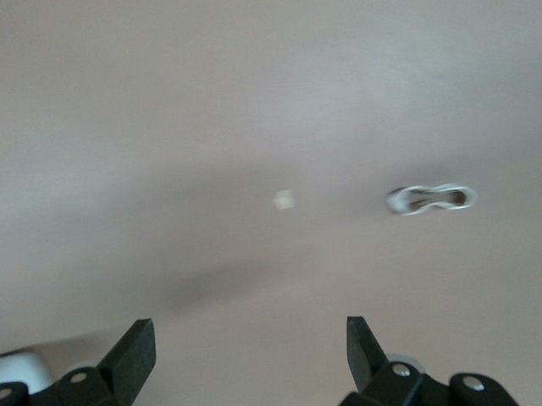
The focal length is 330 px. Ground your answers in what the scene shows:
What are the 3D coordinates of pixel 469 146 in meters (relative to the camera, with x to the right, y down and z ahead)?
(0.189, -0.056, 0.313)

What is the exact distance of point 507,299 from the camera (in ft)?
1.130

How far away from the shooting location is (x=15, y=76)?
0.292m

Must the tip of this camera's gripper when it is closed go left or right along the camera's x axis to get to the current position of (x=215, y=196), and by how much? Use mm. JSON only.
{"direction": "left", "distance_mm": 45}

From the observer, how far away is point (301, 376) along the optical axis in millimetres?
355

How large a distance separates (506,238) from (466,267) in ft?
0.163

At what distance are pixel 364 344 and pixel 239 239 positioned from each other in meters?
0.216

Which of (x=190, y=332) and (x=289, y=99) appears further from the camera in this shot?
(x=190, y=332)

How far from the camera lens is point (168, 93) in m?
0.298

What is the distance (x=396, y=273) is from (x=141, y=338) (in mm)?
272

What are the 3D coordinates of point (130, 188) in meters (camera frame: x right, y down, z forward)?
(-0.136, -0.015, 0.313)

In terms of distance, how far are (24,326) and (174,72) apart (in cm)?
30.1

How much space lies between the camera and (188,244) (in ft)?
1.065

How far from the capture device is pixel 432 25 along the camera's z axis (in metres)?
0.292

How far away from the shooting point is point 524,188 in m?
0.323

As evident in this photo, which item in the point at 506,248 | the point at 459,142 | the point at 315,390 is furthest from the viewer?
the point at 315,390

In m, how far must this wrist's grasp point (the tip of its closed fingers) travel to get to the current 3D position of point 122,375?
0.064

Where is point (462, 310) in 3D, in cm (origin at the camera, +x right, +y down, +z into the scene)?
(20.2, 11.3, 34.5)

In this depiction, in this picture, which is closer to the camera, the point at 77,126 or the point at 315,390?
the point at 77,126

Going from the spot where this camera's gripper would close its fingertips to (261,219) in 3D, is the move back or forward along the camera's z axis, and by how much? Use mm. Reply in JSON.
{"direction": "forward", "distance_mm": 158}

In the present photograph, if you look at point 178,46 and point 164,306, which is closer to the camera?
point 178,46

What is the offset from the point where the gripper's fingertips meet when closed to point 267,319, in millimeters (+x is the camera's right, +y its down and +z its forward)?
(5, 60, 178)

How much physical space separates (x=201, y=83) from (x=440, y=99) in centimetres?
22.3

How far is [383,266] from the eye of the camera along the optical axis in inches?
13.13

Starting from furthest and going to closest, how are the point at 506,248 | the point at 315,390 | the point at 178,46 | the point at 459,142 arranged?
the point at 315,390
the point at 506,248
the point at 459,142
the point at 178,46

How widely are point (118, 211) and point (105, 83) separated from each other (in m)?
0.119

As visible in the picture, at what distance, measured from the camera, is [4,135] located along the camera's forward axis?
301 mm
